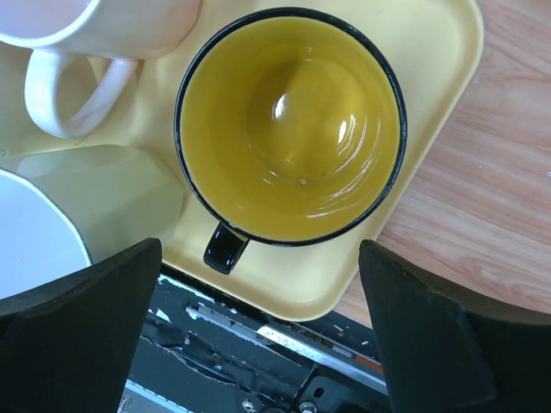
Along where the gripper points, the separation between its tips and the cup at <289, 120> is 0.09 m.
